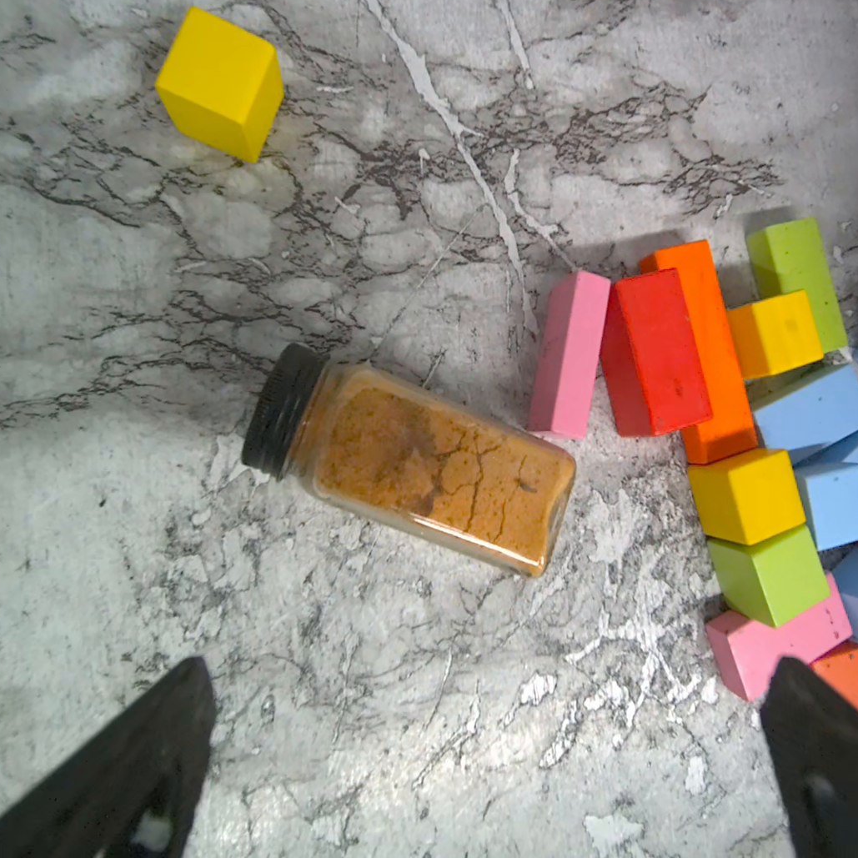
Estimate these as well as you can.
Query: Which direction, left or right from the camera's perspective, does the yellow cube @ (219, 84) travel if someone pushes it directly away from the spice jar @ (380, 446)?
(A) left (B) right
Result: A
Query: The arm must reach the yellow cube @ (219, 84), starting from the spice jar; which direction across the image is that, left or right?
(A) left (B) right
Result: A
